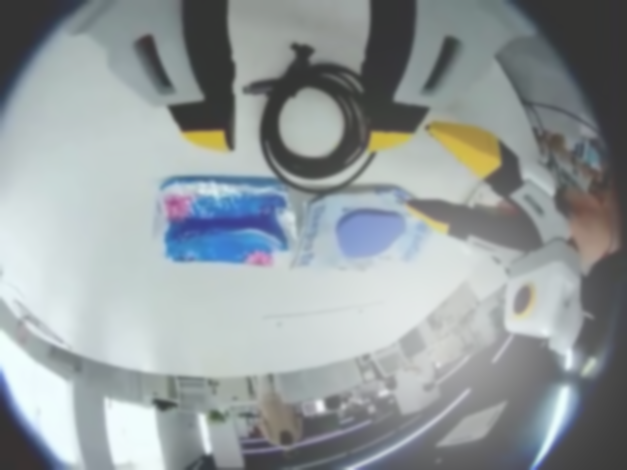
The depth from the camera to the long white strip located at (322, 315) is 435 mm.
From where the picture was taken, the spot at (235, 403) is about 2095 mm away.
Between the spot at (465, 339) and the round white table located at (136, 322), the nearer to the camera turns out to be the round white table located at (136, 322).
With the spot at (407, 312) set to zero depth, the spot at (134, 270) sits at -392 mm.
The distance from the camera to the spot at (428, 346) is 3160 mm.
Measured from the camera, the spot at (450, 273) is 506 mm away.
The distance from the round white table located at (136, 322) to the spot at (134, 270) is 197 mm.
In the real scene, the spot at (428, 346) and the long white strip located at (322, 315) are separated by 4155 mm, point to point.
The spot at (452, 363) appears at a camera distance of 3594 mm.
